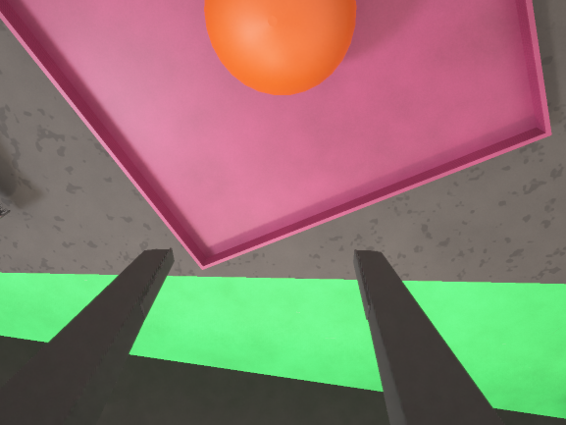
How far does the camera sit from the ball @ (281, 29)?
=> roughly 13.2 centimeters
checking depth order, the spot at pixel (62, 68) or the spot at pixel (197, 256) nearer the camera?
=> the spot at pixel (62, 68)
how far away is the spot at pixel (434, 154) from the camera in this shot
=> roughly 22.0 centimeters
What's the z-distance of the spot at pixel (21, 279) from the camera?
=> roughly 31.3 centimeters
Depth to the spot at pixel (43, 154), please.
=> roughly 24.8 centimeters
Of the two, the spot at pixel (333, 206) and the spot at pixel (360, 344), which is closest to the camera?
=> the spot at pixel (333, 206)
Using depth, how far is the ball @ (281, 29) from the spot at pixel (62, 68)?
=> roughly 15.3 centimeters
